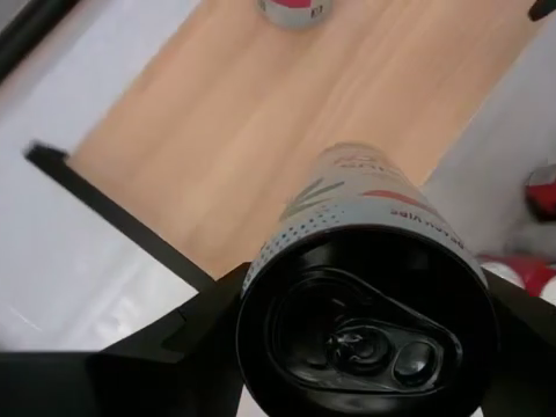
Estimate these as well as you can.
**Question:** In this image, which is closer: point column 57, row 229 or the grey canned beverage near column 359, row 220?
**Answer:** the grey canned beverage near column 359, row 220

**Question:** how far is the grey canned beverage near column 359, row 220 from point column 182, row 35 in real life
**Answer:** roughly 0.226 m

**Question:** What's the z-distance of point column 386, row 136 from the camera?
**Answer:** roughly 0.254 m

**Question:** How far from the camera would you say point column 229, row 130 is?
**Answer:** roughly 0.253 m

**Question:** distance camera point column 234, row 291
**Answer:** roughly 0.086 m

**Question:** Q: distance between point column 187, row 185 and point column 234, row 291?
**Answer:** roughly 0.176 m

**Question:** Estimate how far from the lens point column 187, row 185 is.
**Answer:** roughly 0.252 m

**Question:** Tell me the distance from the viewpoint to point column 182, row 35.
**Answer:** roughly 0.254 m

